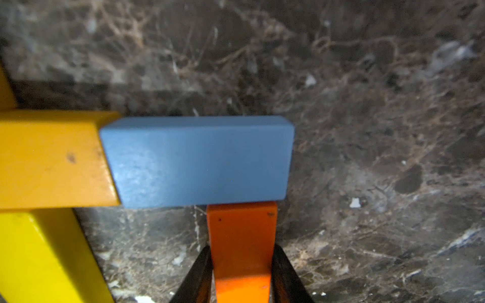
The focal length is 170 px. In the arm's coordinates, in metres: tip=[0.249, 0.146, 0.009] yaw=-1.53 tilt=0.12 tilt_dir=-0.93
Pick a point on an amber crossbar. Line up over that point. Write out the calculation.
Amber crossbar: pixel (52, 160)
Going straight down, the gripper lands at: (241, 250)
Gap right in the picture ~ -0.061 m
Gap up in the picture ~ 0.062 m
Picture right, in the arm's axes = (cos(yaw), sin(yaw)) = (cos(-1.53), sin(-1.53)) = (0.041, -0.999)
Picture up, in the arm's axes = (-sin(yaw), cos(yaw)) = (0.999, 0.041)
Move = gap right * picture right + gap up * picture up = -0.061 * (0.041, -0.999) + 0.062 * (0.999, 0.041) = (0.059, 0.063) m
New position = tip + move = (0.249, 0.146) + (0.059, 0.063) = (0.308, 0.209) m
Distance to move = sqrt(0.059**2 + 0.063**2) = 0.086 m
Lined up to begin with (within 0.02 m)? 0.086 >= 0.02, so no
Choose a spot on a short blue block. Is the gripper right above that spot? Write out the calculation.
Short blue block: pixel (196, 162)
Going straight down, the gripper lands at: (241, 250)
Gap right in the picture ~ -0.018 m
Gap up in the picture ~ 0.059 m
Picture right, in the arm's axes = (cos(yaw), sin(yaw)) = (cos(-1.53), sin(-1.53)) = (0.041, -0.999)
Picture up, in the arm's axes = (-sin(yaw), cos(yaw)) = (0.999, 0.041)
Move = gap right * picture right + gap up * picture up = -0.018 * (0.041, -0.999) + 0.059 * (0.999, 0.041) = (0.058, 0.020) m
New position = tip + move = (0.249, 0.146) + (0.058, 0.020) = (0.307, 0.166) m
Distance to move = sqrt(0.058**2 + 0.020**2) = 0.061 m
Lined up (within 0.02 m)? 0.061 >= 0.02, so no
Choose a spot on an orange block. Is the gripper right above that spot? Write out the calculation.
Orange block: pixel (242, 235)
Going straight down, the gripper lands at: (241, 250)
Gap right in the picture ~ 0.000 m
Gap up in the picture ~ 0.021 m
Picture right, in the arm's axes = (cos(yaw), sin(yaw)) = (cos(-1.53), sin(-1.53)) = (0.041, -0.999)
Picture up, in the arm's axes = (-sin(yaw), cos(yaw)) = (0.999, 0.041)
Move = gap right * picture right + gap up * picture up = 0.000 * (0.041, -0.999) + 0.021 * (0.999, 0.041) = (0.021, 0.001) m
New position = tip + move = (0.249, 0.146) + (0.021, 0.001) = (0.270, 0.147) m
Distance to move = sqrt(0.021**2 + 0.001**2) = 0.021 m
Lined up (within 0.02 m)? 0.021 >= 0.02, so no
